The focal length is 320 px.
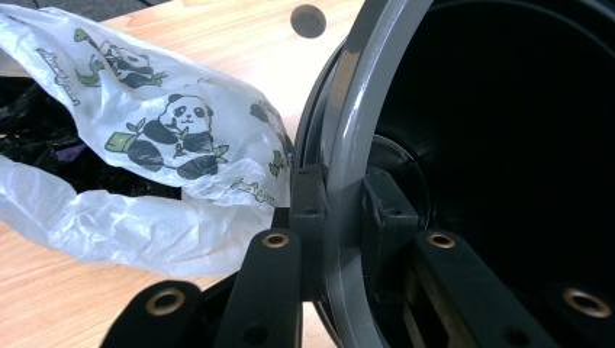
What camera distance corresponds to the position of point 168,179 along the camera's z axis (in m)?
0.204

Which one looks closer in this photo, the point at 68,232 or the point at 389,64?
the point at 389,64

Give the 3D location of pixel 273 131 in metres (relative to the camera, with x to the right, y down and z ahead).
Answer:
(-0.030, -0.037, 0.267)

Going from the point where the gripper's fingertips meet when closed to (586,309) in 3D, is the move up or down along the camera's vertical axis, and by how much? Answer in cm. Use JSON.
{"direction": "down", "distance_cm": 1.7}

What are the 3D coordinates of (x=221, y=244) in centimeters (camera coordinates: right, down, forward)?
(-7.1, 5.6, 25.6)

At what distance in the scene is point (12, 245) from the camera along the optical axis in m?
0.347

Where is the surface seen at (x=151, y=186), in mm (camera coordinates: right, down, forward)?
(-144, 10, 288)

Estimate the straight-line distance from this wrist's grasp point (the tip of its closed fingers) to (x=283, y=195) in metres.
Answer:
0.132

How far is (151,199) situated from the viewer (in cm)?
22.3

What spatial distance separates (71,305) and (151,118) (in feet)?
0.900

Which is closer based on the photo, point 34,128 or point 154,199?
point 154,199

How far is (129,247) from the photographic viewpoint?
0.671 feet

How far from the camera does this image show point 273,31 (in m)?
0.426

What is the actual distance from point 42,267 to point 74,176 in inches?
6.49

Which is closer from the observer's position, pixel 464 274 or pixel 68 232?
pixel 464 274

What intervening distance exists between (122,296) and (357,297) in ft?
1.197

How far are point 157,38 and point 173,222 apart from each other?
11.40 inches

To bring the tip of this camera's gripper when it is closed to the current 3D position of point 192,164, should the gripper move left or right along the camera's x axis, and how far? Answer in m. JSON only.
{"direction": "left", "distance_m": 0.087}

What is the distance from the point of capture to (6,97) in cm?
25.4

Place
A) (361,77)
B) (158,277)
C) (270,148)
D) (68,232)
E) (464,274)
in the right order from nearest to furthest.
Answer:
(464,274), (361,77), (68,232), (270,148), (158,277)

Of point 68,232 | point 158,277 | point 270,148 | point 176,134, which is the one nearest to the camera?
point 68,232

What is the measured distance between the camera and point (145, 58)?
0.288 meters

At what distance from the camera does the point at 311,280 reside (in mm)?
81

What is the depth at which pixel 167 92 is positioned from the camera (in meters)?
0.243

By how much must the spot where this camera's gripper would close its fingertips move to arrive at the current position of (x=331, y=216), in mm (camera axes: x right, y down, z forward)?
(-3, 5, -21)

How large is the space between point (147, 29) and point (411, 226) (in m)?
0.443

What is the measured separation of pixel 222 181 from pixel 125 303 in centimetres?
25.7
